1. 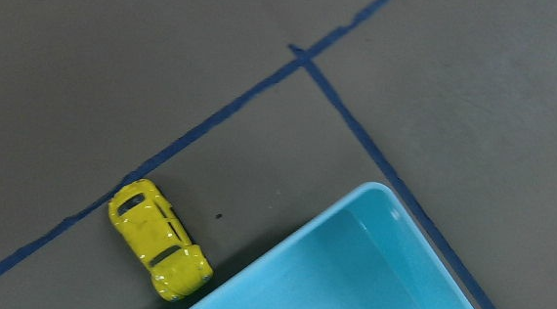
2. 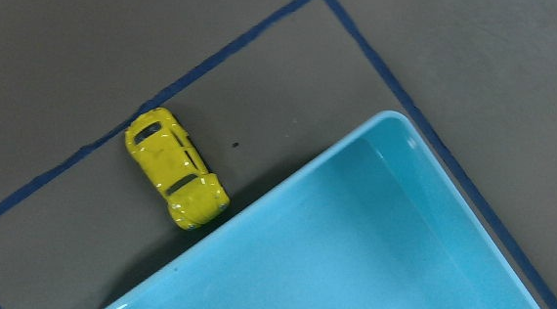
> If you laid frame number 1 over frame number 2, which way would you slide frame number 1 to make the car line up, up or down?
up
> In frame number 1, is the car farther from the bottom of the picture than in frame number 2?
no
